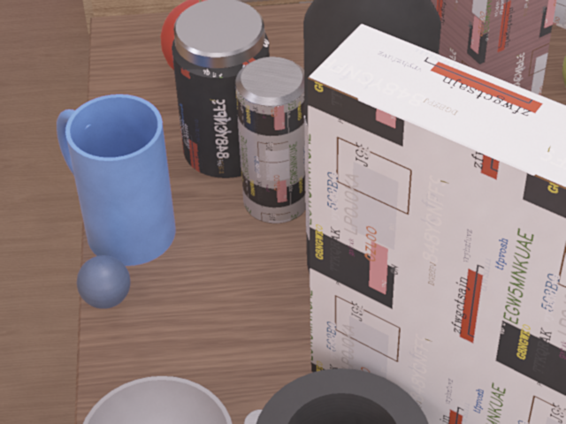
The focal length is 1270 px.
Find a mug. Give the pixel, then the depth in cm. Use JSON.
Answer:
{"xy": [121, 185], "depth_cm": 92.0}

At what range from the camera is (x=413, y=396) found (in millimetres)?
855

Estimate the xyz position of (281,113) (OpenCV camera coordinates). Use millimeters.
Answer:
(-1, -71, 921)

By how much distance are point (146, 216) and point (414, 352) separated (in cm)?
24.5

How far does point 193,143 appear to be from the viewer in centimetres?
102.4

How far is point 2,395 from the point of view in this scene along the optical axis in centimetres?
180.9

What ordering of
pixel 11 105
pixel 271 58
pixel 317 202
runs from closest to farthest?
pixel 317 202 < pixel 271 58 < pixel 11 105

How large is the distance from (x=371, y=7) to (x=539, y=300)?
0.669 feet

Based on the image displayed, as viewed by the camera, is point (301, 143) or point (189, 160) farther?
point (189, 160)

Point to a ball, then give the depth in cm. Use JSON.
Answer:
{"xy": [103, 282], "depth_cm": 92.9}

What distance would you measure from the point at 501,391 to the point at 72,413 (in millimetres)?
1096

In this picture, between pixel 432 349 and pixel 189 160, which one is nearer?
pixel 432 349

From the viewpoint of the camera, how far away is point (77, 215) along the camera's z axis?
204.4cm

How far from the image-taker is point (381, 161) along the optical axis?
2.355 ft

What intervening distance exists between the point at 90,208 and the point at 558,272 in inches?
15.42

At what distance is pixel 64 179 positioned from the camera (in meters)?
2.099

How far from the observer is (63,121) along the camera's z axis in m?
0.968

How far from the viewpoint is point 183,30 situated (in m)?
0.968

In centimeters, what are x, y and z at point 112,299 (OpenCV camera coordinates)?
(-12.5, 6.4, 93.5)
